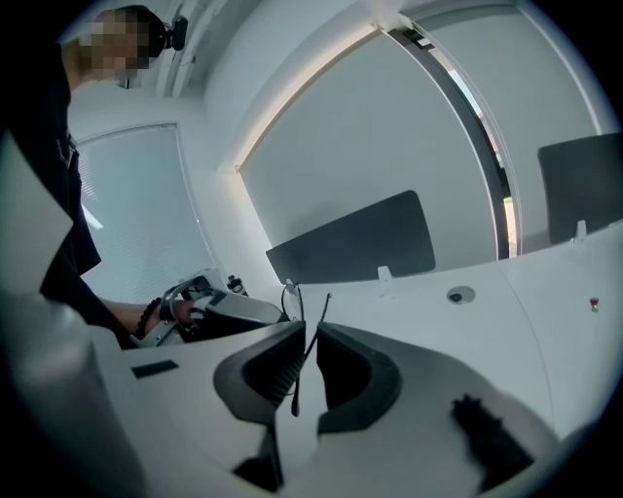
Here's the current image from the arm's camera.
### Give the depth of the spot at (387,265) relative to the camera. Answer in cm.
The spot at (387,265) sits about 43 cm away.

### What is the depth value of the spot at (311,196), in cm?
About 66 cm.

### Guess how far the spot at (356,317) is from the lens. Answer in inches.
I'd say 14 in.

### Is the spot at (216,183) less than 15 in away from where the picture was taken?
No

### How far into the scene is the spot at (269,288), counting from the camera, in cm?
Depth: 92 cm.

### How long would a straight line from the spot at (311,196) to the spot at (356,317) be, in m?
Roughly 0.53 m in a straight line.

